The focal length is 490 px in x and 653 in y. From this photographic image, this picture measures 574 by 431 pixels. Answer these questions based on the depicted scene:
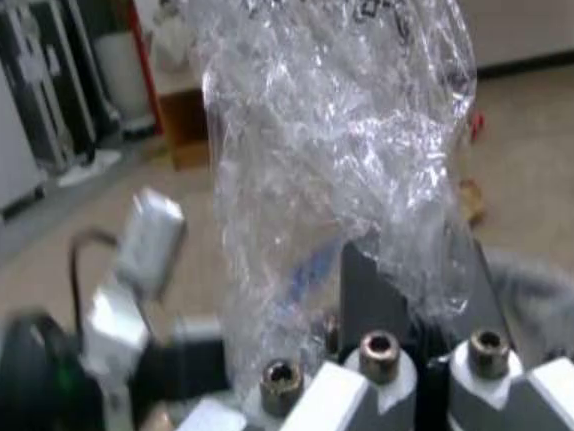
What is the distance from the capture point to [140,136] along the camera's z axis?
320.2 centimetres

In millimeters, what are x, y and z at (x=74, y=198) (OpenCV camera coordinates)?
(-986, -59, 2465)

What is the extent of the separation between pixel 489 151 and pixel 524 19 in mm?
874

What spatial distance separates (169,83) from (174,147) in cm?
22.5

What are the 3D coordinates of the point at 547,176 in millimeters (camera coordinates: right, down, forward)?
(742, -85, 1298)

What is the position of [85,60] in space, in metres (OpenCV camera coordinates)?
(-1.187, -0.697, 3.136)

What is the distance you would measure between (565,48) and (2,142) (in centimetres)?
266.8

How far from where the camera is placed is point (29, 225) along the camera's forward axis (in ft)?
7.620

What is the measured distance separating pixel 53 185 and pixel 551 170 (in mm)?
2476

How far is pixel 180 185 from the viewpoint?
214.8 centimetres

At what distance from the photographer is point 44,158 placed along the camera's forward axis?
2.918 metres

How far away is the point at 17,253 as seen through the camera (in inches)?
79.75

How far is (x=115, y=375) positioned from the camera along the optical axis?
25.7 centimetres

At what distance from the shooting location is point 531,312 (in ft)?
0.749

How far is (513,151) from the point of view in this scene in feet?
4.927

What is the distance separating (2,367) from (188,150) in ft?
6.941

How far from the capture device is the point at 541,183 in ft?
4.193

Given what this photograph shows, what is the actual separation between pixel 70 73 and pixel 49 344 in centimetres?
297.9
